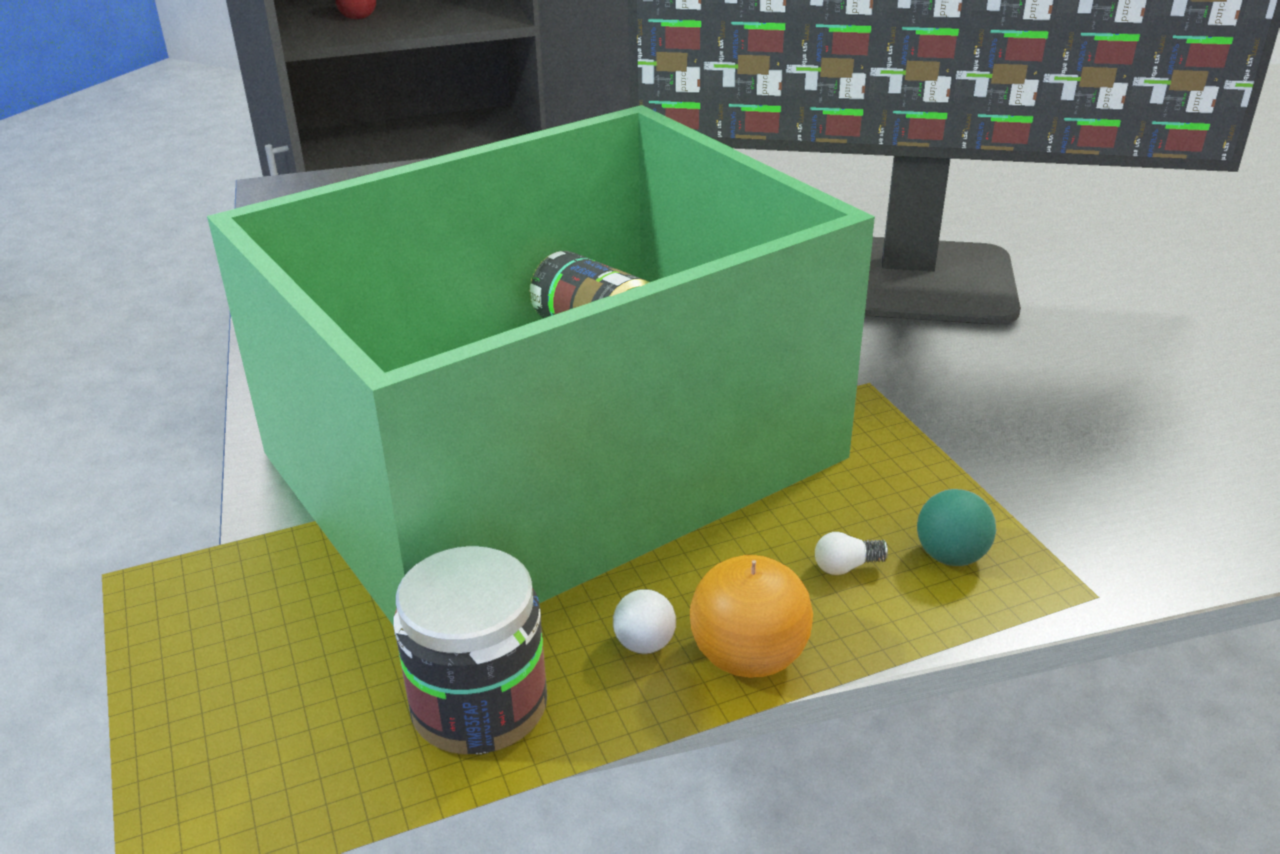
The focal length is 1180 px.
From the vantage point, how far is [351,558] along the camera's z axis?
2.866 feet

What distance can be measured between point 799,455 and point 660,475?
0.472 ft

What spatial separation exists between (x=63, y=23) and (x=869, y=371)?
397.6 centimetres

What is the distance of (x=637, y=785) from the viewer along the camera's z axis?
1.69 m

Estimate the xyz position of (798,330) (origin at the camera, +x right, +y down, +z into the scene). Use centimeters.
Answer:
(11.8, -7.2, 87.8)

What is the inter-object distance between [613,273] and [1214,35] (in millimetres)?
590

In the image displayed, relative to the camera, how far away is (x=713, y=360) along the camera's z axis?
0.84 m

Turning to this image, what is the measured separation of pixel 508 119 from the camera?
2.46 meters

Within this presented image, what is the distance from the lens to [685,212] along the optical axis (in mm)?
1048

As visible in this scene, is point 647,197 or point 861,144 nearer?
point 647,197

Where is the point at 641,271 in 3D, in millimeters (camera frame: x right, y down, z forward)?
(1, -151, 1146)

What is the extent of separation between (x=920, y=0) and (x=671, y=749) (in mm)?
724

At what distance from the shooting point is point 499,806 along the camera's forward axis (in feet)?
5.45

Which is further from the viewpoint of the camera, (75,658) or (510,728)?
(75,658)

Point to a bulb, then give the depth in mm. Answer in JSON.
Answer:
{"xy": [847, 552], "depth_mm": 854}

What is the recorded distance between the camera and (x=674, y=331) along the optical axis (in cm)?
80.3

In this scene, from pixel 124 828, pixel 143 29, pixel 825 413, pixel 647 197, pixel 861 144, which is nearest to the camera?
pixel 124 828

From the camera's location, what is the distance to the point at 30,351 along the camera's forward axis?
8.926 ft
